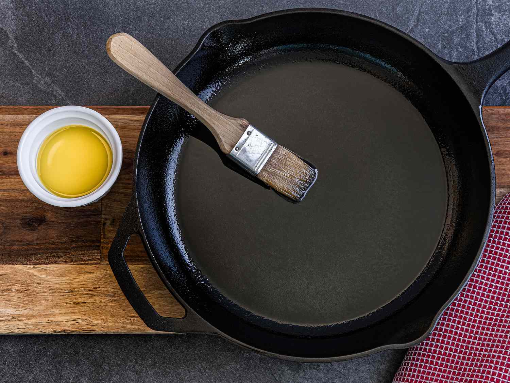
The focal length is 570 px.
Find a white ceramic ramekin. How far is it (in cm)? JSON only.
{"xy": [46, 129], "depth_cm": 50.1}
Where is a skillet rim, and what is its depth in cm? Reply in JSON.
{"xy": [435, 59], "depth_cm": 48.9}
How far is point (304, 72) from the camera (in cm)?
55.5
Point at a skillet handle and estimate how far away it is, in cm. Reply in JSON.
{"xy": [133, 286], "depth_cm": 48.2}
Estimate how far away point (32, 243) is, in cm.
53.0
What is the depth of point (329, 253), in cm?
53.2
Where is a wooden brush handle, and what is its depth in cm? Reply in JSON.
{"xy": [172, 88], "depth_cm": 48.7}
